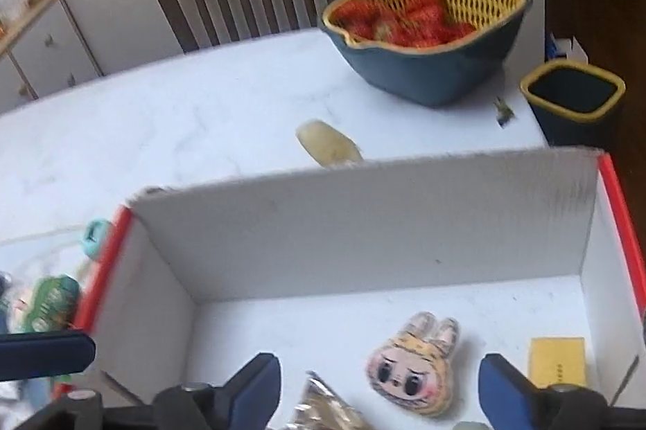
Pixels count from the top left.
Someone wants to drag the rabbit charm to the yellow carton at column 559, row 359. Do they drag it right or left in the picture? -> right
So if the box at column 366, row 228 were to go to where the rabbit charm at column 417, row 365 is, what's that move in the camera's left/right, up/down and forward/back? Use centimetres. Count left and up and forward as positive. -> (-2.9, -7.6, -2.5)
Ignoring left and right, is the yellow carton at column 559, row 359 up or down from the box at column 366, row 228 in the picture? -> down
